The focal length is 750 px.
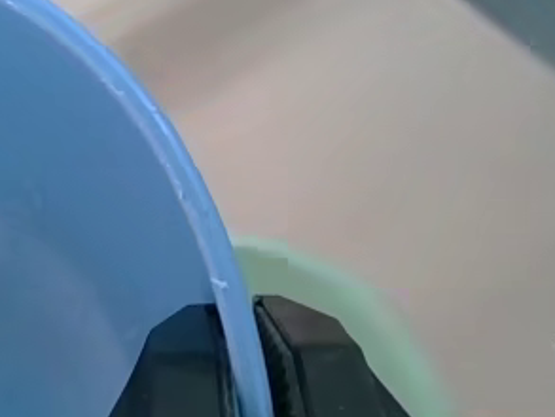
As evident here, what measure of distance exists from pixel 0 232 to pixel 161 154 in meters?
0.052

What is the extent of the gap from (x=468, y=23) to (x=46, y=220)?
251 millimetres

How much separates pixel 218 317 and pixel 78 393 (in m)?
0.047

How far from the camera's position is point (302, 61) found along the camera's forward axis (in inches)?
13.38

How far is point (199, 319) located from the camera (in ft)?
0.258

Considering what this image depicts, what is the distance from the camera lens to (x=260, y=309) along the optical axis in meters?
0.084

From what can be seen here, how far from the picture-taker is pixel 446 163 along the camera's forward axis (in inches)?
11.39

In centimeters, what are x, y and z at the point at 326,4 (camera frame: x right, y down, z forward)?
(2.1, -9.3, 35.7)

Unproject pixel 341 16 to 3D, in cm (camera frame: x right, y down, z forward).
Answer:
(2.8, -8.6, 34.9)

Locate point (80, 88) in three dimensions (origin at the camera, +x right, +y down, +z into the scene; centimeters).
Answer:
(-2.4, -1.5, 8.9)

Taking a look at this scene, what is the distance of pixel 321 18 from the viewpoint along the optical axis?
0.352m

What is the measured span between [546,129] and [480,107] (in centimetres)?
2.6

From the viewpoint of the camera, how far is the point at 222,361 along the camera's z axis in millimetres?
73

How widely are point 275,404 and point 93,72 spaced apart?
42mm

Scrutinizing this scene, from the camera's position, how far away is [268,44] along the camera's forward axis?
35.3 cm

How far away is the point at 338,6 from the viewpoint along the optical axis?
0.354 meters

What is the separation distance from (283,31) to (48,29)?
0.279m

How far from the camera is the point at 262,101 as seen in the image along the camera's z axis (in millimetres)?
333
